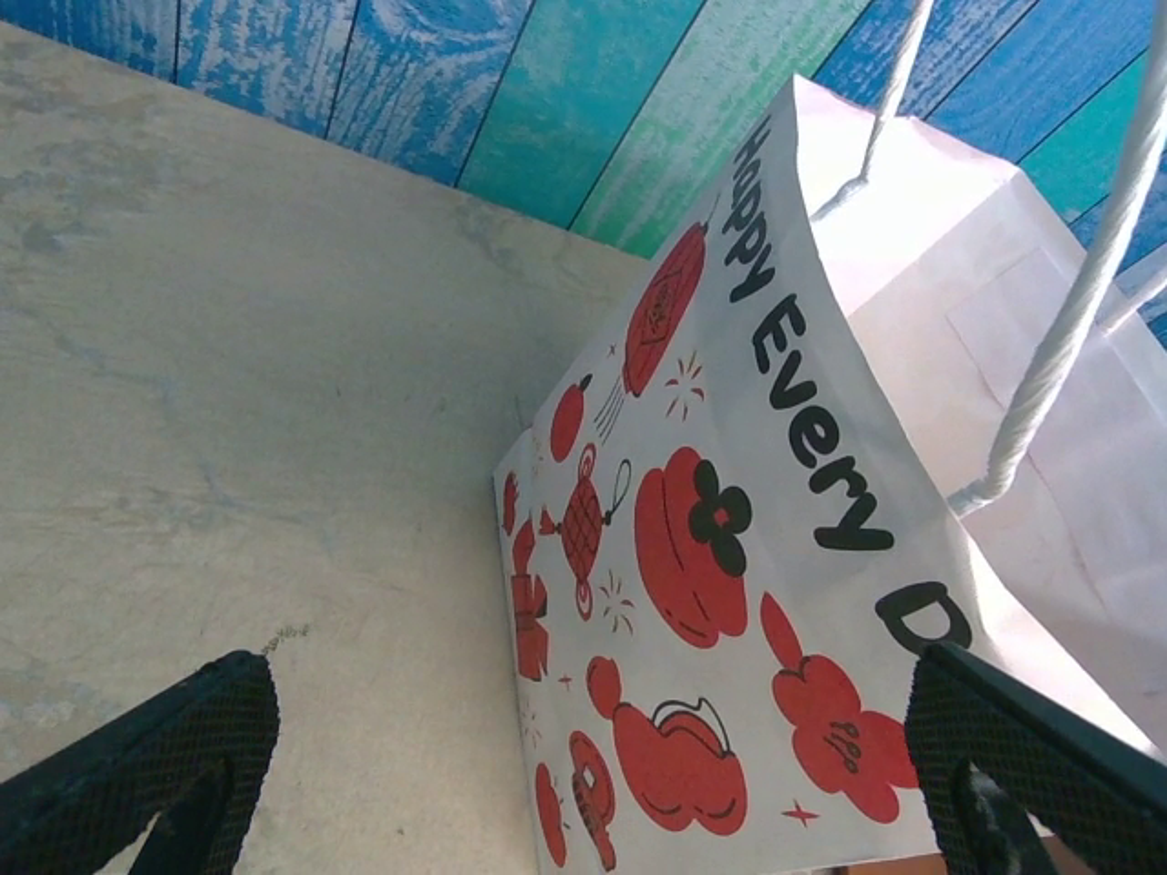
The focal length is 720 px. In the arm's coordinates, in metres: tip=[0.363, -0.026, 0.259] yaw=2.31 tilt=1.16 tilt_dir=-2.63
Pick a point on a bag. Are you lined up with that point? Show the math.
Bag: at (739, 555)
Spot straight below the gripper: (299, 861)
Gap right in the image ≈ 0.065 m
Gap up in the image ≈ 0.055 m
Image right, in the arm's axes = (cos(yaw), sin(yaw)) = (cos(2.31), sin(2.31)) = (-0.674, 0.739)
Image up, in the arm's axes = (-sin(yaw), cos(yaw)) = (-0.739, -0.674)
Move = gap right * image right + gap up * image up = 0.065 * (-0.674, 0.739) + 0.055 * (-0.739, -0.674) = (-0.084, 0.011) m
Goal = tip + move = (0.363, -0.026) + (-0.084, 0.011) = (0.279, -0.015) m
Length of the move = sqrt((-0.084)^2 + 0.011^2) = 0.085 m
Lined up (within 0.02 m)? 0.085 >= 0.02, so no
